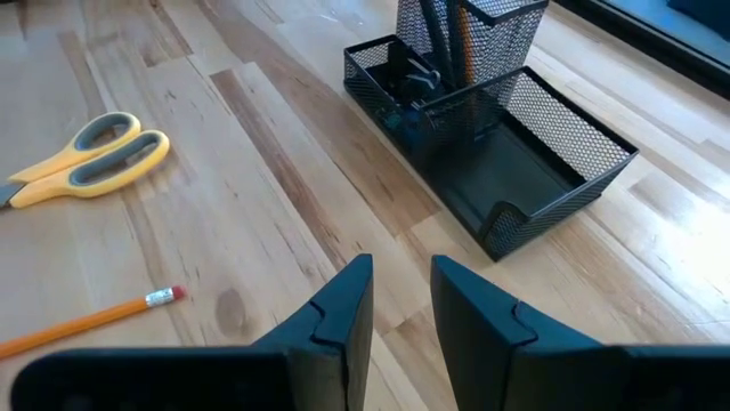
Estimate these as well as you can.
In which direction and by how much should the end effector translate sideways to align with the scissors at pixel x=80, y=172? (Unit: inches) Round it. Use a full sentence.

Lining my fingers up with the scissors at pixel x=80, y=172 takes a sideways move of 8 in to the left.

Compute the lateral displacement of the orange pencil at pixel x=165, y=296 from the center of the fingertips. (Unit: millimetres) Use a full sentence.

The horizontal offset in the image from the tool tip to the orange pencil at pixel x=165, y=296 is 131 mm to the left.

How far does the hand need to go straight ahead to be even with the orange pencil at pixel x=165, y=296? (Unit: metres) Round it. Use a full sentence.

The forward offset of the orange pencil at pixel x=165, y=296 from the gripper's fingertips along the tool axis is 0.09 m.

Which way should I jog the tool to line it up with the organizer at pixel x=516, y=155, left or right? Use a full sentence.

In the photo, the organizer at pixel x=516, y=155 is found to the right of the gripper.

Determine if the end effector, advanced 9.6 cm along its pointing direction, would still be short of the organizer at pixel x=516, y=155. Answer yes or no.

yes

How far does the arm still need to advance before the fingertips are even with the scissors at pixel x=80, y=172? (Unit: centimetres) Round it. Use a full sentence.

Along the tool axis, the scissors at pixel x=80, y=172 sits beyond the tool tip by 15 cm.

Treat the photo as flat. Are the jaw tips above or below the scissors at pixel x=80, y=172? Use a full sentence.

In the photo, the jaw tips are below the scissors at pixel x=80, y=172.

